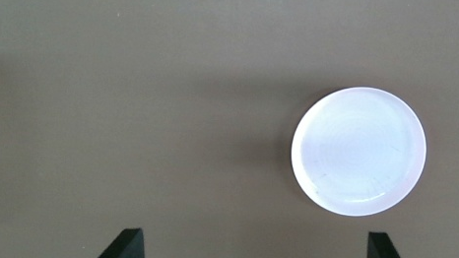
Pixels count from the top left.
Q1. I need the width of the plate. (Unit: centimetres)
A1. Around 18.6cm.

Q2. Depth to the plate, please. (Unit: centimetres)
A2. Around 53.5cm.

